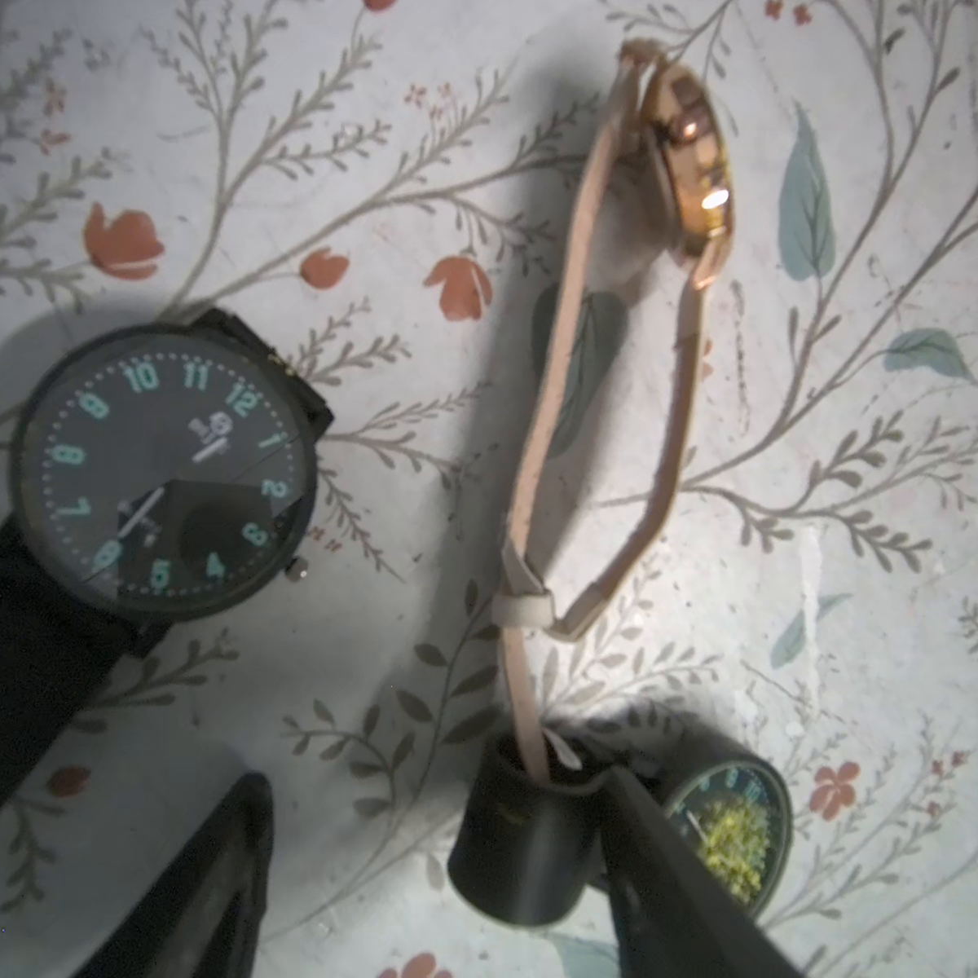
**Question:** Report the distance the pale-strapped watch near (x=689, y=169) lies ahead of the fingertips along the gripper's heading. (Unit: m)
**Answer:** 0.03

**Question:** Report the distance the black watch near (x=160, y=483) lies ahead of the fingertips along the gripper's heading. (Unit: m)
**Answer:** 0.01

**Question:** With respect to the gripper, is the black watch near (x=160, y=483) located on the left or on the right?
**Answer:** left

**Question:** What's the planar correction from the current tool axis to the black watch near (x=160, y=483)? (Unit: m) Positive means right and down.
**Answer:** -0.04, -0.05

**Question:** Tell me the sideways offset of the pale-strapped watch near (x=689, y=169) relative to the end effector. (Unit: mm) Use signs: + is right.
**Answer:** 38

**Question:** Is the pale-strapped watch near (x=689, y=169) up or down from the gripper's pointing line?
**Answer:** up

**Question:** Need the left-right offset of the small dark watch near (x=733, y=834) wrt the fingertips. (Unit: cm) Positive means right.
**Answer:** 6

